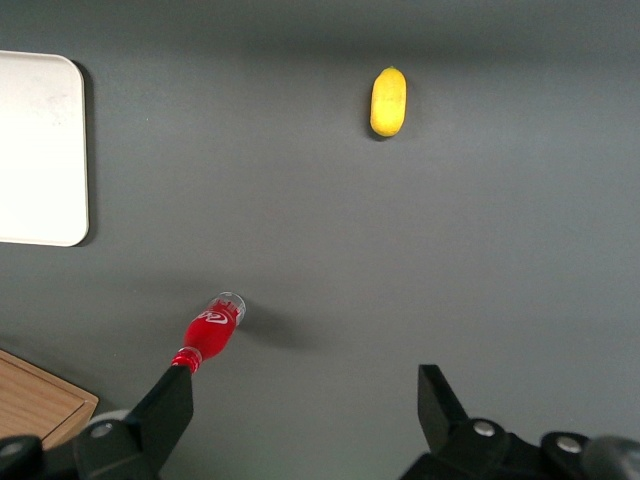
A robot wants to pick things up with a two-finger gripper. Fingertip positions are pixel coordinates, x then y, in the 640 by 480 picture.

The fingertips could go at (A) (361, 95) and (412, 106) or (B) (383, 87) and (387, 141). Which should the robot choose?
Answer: A

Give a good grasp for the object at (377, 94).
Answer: [[363, 102], [409, 105]]

